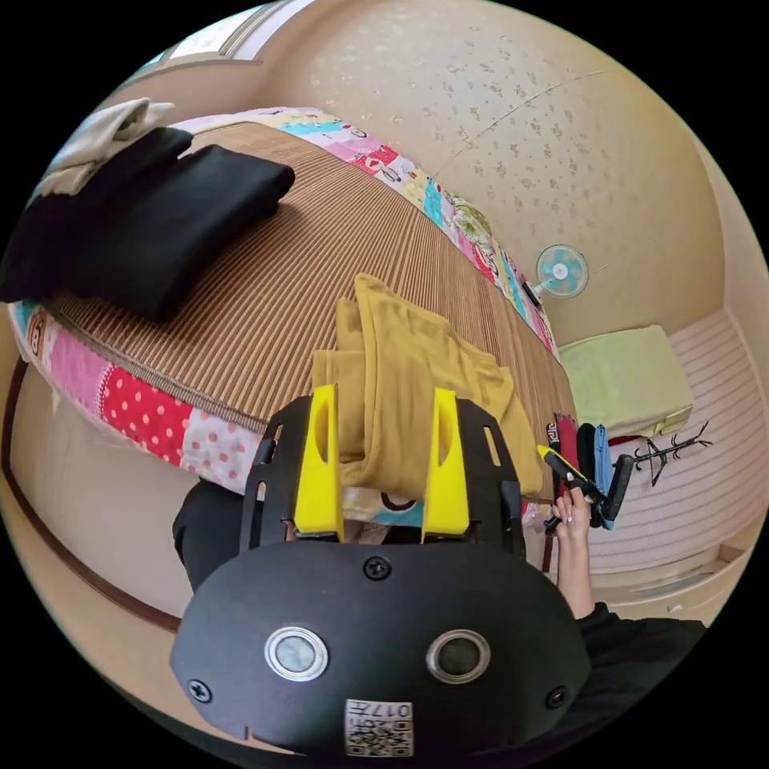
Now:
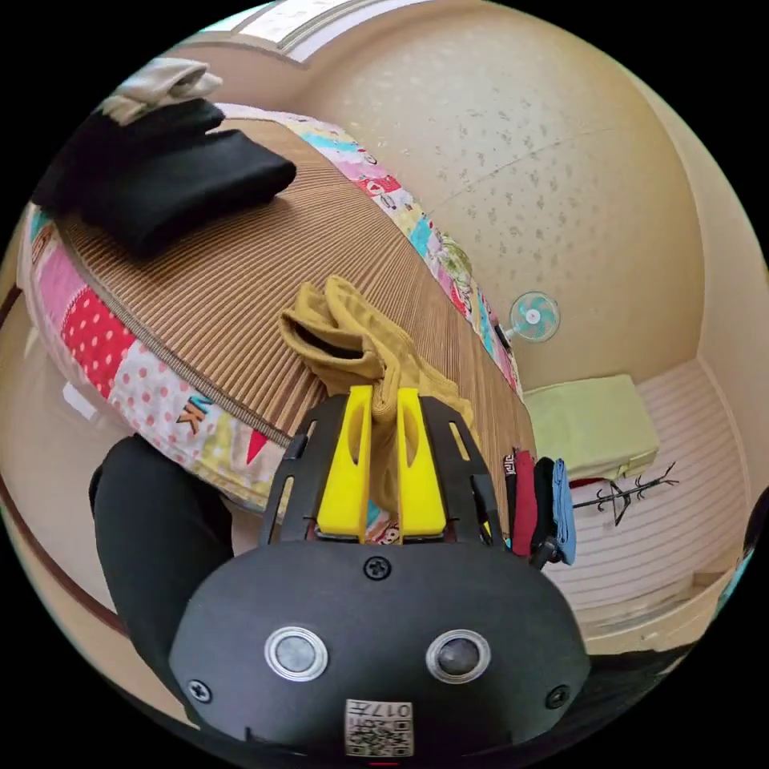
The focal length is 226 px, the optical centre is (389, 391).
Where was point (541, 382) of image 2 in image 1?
[574, 337]
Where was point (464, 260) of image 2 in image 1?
[481, 220]
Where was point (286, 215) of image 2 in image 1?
[296, 223]
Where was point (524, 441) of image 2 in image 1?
[564, 406]
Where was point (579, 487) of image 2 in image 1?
[618, 445]
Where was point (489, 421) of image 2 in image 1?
[530, 390]
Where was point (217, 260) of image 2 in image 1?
[243, 298]
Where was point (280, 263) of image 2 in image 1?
[308, 281]
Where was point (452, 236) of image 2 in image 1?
[463, 196]
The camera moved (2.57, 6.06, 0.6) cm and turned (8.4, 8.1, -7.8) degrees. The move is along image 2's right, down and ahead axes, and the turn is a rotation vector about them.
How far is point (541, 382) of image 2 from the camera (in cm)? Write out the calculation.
Match in image 1: (574, 337)
Lens distortion: too large to triangulate
Estimated depth ≈ 205.7 cm
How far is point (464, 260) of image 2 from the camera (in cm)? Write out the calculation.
Match in image 1: (481, 220)
Lens distortion: too large to triangulate
Estimated depth ≈ 119.5 cm
